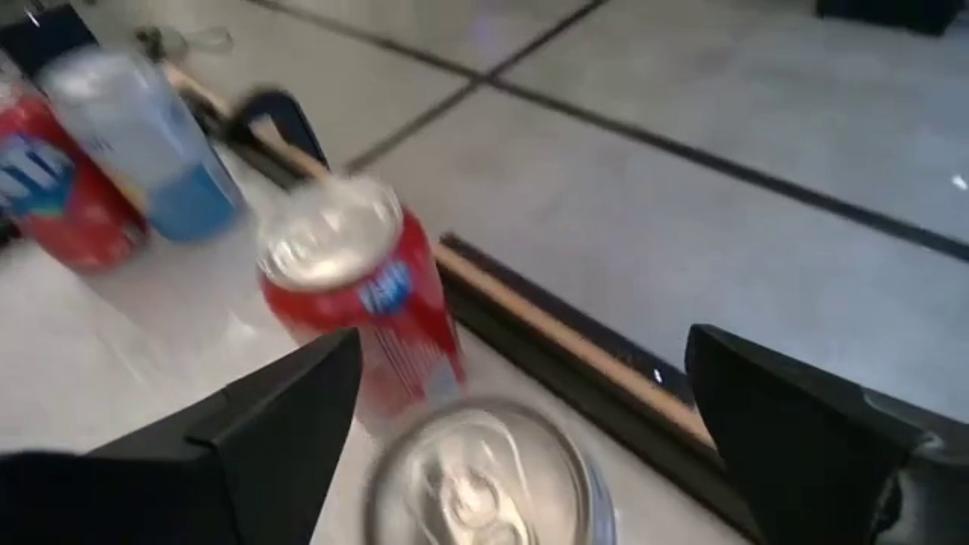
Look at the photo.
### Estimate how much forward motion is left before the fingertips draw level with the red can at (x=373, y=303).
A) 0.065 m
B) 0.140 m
A

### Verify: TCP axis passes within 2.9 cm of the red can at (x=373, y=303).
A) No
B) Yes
A

